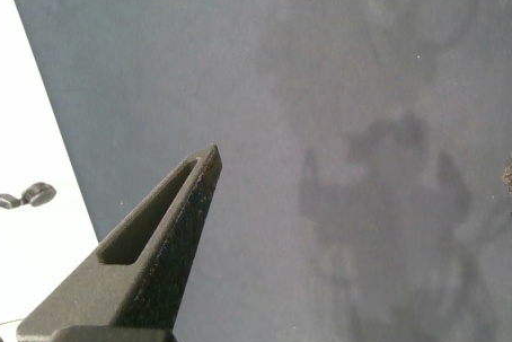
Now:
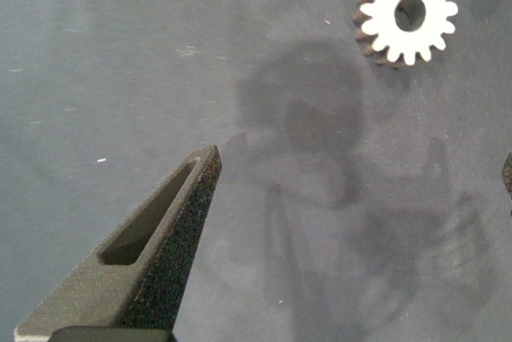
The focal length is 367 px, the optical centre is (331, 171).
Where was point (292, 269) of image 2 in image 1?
hidden
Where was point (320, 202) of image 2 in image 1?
out of view
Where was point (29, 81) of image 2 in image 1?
out of view
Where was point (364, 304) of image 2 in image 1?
out of view
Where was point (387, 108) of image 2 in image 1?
out of view
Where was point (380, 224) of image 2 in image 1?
out of view
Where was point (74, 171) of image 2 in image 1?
[400, 57]
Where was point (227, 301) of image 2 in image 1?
[453, 182]
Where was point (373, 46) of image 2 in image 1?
out of view
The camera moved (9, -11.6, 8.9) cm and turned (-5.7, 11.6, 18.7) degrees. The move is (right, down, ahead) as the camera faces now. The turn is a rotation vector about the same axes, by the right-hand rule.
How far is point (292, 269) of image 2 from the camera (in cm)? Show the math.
In image 1: hidden, so can't triangulate
Depth ≈ 20.8 cm
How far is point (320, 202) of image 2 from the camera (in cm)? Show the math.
In image 1: out of view, so can't triangulate
Depth ≈ 20.0 cm
